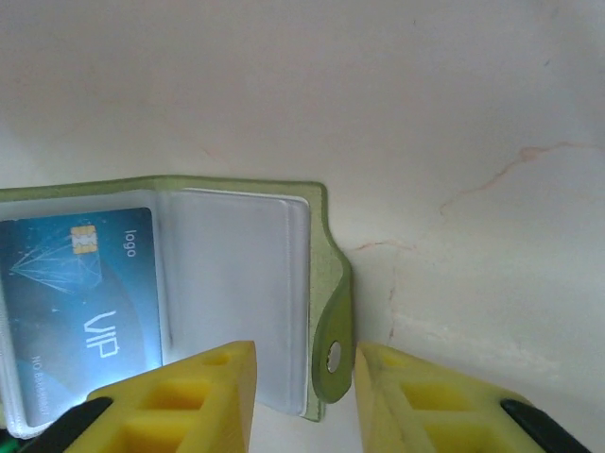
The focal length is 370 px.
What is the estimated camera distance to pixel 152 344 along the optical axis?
0.586 ft

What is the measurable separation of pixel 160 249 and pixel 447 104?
14.1 centimetres

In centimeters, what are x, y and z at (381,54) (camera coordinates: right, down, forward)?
(2.6, -5.6, 11.9)

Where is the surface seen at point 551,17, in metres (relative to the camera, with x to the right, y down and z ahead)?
(0.066, -0.055, 0.097)

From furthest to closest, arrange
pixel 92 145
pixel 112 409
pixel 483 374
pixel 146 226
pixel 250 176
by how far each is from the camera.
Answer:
pixel 92 145 > pixel 146 226 > pixel 250 176 > pixel 483 374 > pixel 112 409

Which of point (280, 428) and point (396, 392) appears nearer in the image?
point (396, 392)

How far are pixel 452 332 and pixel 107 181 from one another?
0.182m

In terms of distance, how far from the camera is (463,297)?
123mm

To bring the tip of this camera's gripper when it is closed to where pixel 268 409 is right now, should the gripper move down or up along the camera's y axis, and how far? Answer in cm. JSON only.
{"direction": "down", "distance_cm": 5.5}

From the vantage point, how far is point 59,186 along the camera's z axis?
221 mm

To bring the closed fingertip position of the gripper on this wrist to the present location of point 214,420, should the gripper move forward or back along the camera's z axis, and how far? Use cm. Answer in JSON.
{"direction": "back", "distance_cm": 3.5}

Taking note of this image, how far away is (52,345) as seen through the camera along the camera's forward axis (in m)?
0.144

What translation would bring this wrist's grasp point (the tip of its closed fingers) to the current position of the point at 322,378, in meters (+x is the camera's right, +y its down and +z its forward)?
(0.006, 0.019, 0.035)

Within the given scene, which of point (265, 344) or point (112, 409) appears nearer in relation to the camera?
point (112, 409)

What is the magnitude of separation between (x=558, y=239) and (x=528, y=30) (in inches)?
2.32

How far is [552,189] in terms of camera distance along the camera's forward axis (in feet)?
0.345

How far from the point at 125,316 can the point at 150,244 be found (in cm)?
3.4

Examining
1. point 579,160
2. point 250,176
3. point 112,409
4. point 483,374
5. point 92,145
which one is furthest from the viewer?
point 92,145

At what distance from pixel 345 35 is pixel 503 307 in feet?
0.337

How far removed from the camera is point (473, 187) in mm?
115

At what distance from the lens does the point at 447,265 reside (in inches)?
4.86

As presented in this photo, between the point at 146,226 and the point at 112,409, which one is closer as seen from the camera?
the point at 112,409

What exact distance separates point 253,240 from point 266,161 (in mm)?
34

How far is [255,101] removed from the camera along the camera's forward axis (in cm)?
14.5

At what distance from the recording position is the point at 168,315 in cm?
18.8

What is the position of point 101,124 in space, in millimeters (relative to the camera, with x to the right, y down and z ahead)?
(-103, -53, 191)

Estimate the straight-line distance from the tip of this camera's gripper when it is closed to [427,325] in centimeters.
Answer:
5.7
